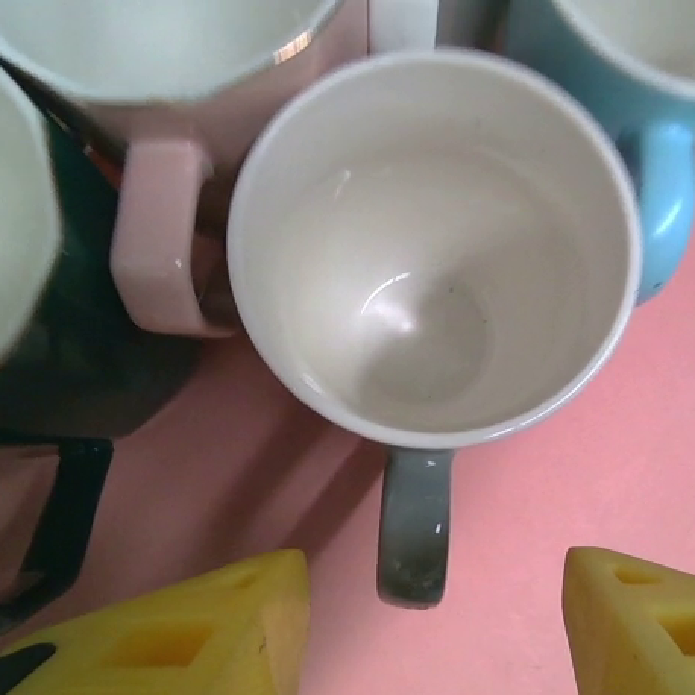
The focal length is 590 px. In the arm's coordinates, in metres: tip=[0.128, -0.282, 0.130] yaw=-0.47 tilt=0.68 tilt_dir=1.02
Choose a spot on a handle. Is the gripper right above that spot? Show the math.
Handle: at (415, 513)
Spot straight below the gripper: (428, 557)
Error right in the image ≈ -0.002 m
Error up in the image ≈ 0.009 m
Image right, in the arm's axes = (cos(yaw), sin(yaw)) = (cos(-0.47), sin(-0.47)) = (0.892, -0.453)
Image up, in the arm's axes = (-sin(yaw), cos(yaw)) = (0.453, 0.892)
Move = error right · image right + error up · image up = -0.002 · (0.892, -0.453) + 0.009 · (0.453, 0.892) = (0.002, 0.009) m
Goal = tip + move = (0.128, -0.282) + (0.002, 0.009) = (0.130, -0.273) m
Length of the move = √(0.002² + 0.009²) = 0.009 m
Lined up (within 0.02 m)? 0.009 < 0.02, so yes
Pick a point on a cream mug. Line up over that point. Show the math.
Cream mug: at (436, 252)
Spot straight below the gripper: (428, 557)
Error right in the image ≈ 0.004 m
Error up in the image ≈ 0.075 m
Image right, in the arm's axes = (cos(yaw), sin(yaw)) = (cos(-0.47), sin(-0.47)) = (0.892, -0.453)
Image up, in the arm's axes = (-sin(yaw), cos(yaw)) = (0.453, 0.892)
Move = error right · image right + error up · image up = 0.004 · (0.892, -0.453) + 0.075 · (0.453, 0.892) = (0.038, 0.065) m
Goal = tip + move = (0.128, -0.282) + (0.038, 0.065) = (0.166, -0.217) m
Length of the move = √(0.038² + 0.065²) = 0.075 m
Already lined up (within 0.02 m)? 0.075 ≥ 0.02, so no
